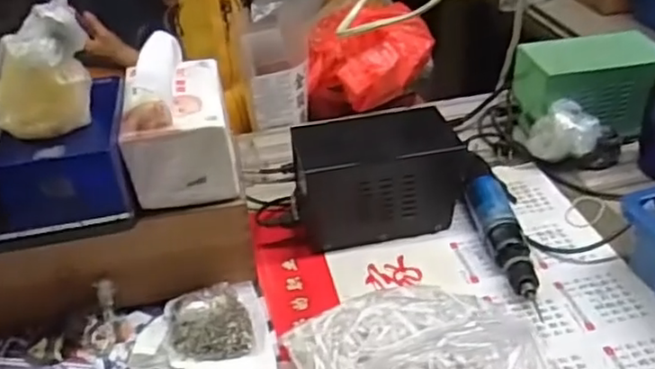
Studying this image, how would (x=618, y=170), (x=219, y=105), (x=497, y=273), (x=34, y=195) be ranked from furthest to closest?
(x=618, y=170), (x=497, y=273), (x=219, y=105), (x=34, y=195)

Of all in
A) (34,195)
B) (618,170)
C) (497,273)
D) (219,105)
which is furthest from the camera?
(618,170)

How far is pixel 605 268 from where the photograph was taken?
617 millimetres

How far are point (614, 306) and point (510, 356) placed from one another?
0.617 ft

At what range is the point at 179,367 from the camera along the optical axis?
0.54 meters

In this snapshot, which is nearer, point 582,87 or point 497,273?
point 497,273

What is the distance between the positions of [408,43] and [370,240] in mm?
352

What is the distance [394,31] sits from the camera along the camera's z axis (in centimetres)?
90.1

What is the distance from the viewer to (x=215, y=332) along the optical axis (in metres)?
0.56

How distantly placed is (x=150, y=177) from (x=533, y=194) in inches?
16.71

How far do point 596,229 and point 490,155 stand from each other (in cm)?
16.4

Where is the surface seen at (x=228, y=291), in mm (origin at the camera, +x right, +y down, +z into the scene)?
(-90, 97, 582)

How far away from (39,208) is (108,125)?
85 mm

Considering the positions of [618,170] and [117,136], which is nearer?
[117,136]

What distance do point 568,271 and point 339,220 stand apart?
0.752ft

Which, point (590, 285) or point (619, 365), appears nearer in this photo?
point (619, 365)

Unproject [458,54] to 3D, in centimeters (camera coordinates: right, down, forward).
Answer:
(35.2, -35.0, 172.3)

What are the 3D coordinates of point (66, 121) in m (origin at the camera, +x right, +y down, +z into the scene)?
(-0.205, -0.050, 0.502)

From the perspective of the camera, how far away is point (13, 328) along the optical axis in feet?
2.00

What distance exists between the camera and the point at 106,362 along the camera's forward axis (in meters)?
0.56

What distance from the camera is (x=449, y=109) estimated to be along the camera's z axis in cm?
89.3

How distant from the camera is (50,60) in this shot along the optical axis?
463mm

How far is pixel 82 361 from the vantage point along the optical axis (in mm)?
560
